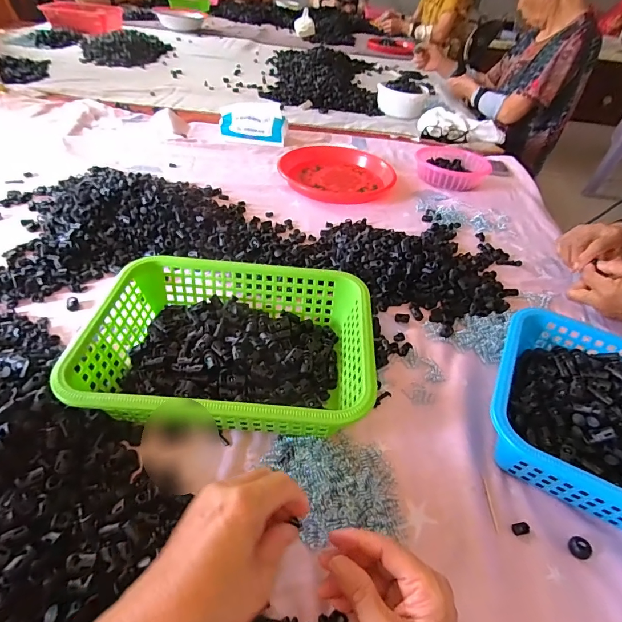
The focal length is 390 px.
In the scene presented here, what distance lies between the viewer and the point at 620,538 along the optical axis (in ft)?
1.190

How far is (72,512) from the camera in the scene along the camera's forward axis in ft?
1.035

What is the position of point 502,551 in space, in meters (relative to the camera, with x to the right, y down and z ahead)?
(0.171, 0.215, 0.350)

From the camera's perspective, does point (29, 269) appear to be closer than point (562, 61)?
Yes

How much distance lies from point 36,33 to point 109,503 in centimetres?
193.8

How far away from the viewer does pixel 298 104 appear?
4.032 feet

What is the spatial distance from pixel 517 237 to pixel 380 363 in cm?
47.2

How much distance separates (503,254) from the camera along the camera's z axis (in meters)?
0.705

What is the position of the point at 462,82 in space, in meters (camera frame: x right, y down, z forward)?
(0.555, -0.838, 1.433)

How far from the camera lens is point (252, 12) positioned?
2.356 metres

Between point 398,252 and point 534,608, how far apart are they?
44.2cm

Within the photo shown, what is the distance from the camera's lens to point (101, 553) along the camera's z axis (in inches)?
11.80

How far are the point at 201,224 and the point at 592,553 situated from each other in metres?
0.628

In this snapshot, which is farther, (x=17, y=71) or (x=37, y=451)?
(x=17, y=71)

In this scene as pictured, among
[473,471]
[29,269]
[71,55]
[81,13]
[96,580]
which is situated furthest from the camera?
[81,13]

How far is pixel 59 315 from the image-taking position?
512 mm

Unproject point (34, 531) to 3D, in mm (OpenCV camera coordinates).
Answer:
(-209, 167, 296)

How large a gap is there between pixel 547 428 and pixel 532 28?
55.41 inches

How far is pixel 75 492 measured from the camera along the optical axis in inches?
13.24

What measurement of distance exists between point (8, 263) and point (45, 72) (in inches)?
42.85

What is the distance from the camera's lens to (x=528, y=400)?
435 mm

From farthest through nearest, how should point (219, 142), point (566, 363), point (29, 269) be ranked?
point (219, 142) > point (29, 269) > point (566, 363)

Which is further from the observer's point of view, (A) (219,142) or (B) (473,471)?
(A) (219,142)
